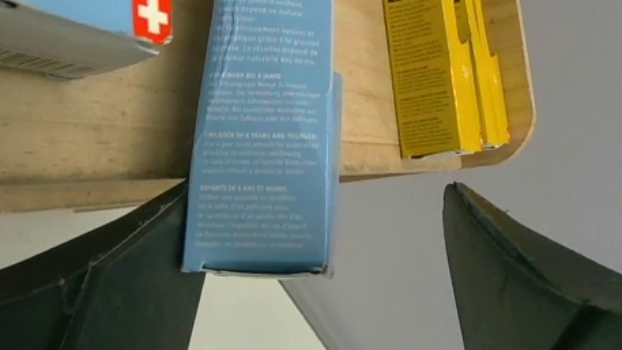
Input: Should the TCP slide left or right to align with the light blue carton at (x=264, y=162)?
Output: For the light blue carton at (x=264, y=162), it's left.
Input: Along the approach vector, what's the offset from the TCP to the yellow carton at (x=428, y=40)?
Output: I'd say 126 millimetres.
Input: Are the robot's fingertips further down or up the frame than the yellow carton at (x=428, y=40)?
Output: The robot's fingertips are further down in the frame.
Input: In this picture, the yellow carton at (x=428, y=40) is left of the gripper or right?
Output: Right, that's it.
